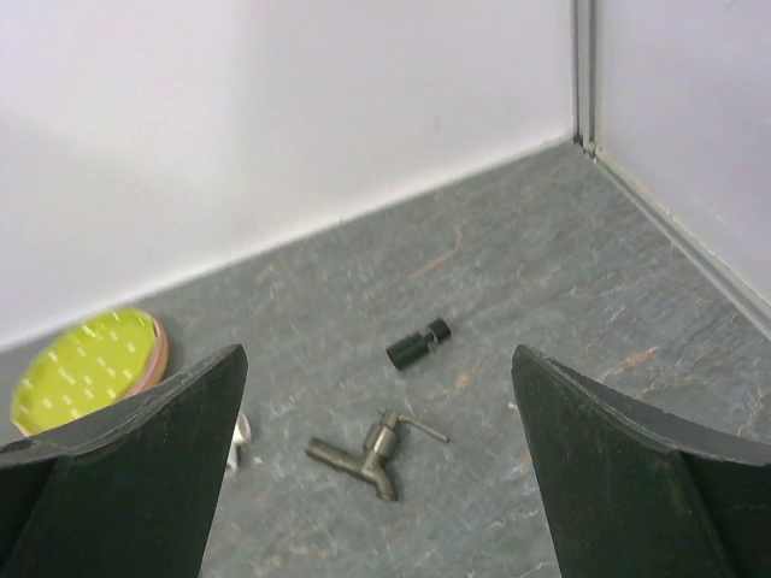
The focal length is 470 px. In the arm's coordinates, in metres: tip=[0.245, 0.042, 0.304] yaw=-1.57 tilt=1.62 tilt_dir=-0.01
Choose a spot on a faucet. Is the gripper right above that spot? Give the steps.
Faucet: pixel (381, 442)
Where the gripper would land: (498, 574)
Gap right in the picture ≈ -0.085 m
Gap up in the picture ≈ 0.108 m
Picture right, in the arm's axes = (cos(yaw), sin(yaw)) = (cos(-1.57), sin(-1.57)) = (0.001, -1.000)
Picture up, in the arm's axes = (-sin(yaw), cos(yaw)) = (1.000, 0.001)
Move = gap right × picture right + gap up × picture up = -0.085 × (0.001, -1.000) + 0.108 × (1.000, 0.001) = (0.108, 0.085) m
Goal = tip + move = (0.245, 0.042) + (0.108, 0.085) = (0.353, 0.127) m
Distance to move = √(0.108² + 0.085²) = 0.137 m
Lined up (within 0.02 m)? 0.137 ≥ 0.02, so no
